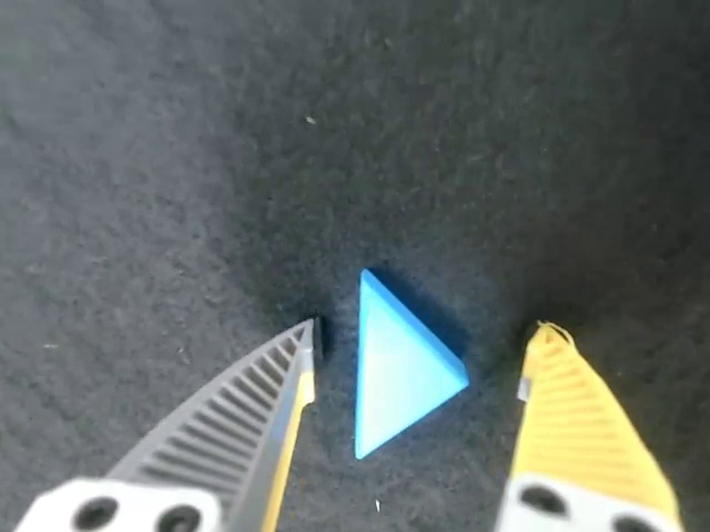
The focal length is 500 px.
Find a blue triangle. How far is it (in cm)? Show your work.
Location: (394, 372)
Edges: (357, 364), (466, 368)
Apparent size = sqrt((466 - 357)**2 + (368 - 364)**2) = 109 px
Real size ~ 2.5 cm
Depth = focal length * real size / apparent size = 500 * 2.5 / 109 = 11.5 cm
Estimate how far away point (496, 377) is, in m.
0.116
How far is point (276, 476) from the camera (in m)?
0.090
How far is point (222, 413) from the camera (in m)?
0.091
